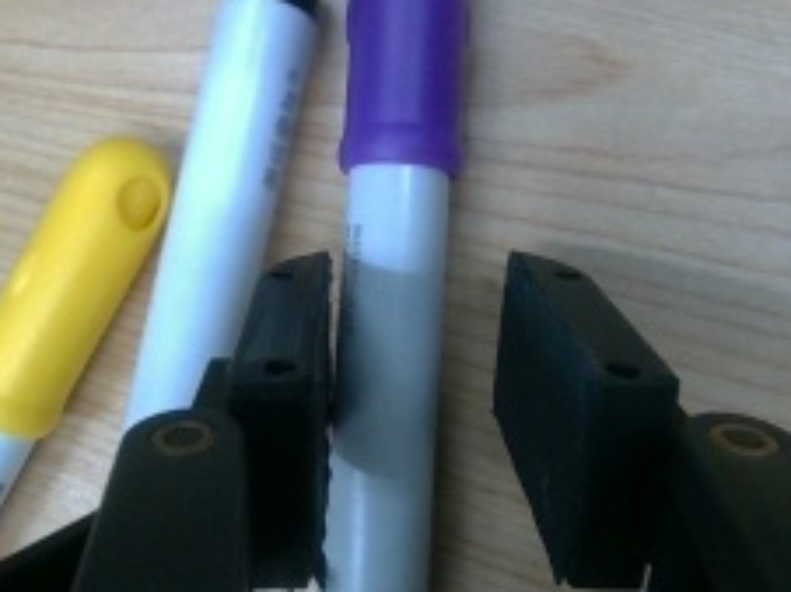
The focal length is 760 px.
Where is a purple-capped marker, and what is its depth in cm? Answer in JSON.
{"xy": [407, 8], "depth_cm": 10.4}
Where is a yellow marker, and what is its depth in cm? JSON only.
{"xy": [15, 376], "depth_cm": 11.2}
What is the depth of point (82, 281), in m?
0.112
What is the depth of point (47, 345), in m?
0.112
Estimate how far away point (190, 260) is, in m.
0.108
